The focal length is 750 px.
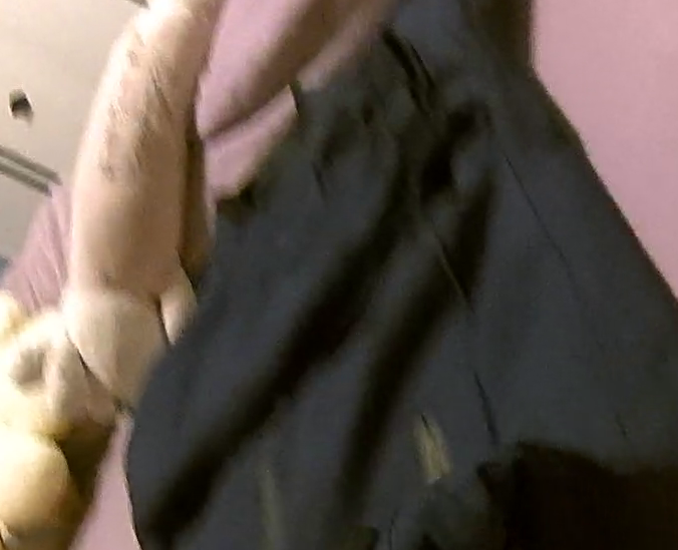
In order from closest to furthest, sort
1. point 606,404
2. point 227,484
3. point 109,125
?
point 606,404
point 227,484
point 109,125

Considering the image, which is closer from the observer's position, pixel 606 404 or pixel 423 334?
pixel 606 404

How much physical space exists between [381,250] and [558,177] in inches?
5.30

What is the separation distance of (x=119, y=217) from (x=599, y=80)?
0.666 metres

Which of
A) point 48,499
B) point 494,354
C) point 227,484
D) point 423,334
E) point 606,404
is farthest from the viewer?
point 48,499

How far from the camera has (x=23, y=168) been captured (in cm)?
263.3

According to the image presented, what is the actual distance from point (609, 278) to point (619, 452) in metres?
0.072

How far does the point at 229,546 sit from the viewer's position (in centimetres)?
48.8

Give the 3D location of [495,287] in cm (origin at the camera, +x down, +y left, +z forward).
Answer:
(0.5, -6.7, 31.8)

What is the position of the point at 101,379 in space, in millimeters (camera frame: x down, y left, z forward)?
(125, 303, 915)

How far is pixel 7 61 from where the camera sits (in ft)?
7.824

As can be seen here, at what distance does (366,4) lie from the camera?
2.387ft

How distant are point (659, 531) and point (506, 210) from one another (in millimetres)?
173

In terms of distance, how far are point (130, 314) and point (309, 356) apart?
1.654 feet

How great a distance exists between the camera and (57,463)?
1.068 meters

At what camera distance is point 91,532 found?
100.4 centimetres

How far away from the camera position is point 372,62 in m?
0.484

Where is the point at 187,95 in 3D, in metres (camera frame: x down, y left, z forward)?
(-0.222, 0.188, 0.893)

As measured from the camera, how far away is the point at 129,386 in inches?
36.50

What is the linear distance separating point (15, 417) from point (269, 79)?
68.1 cm

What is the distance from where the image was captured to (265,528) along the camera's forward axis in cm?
45.2

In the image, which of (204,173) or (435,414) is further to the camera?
(204,173)

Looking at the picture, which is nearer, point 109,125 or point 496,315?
point 496,315
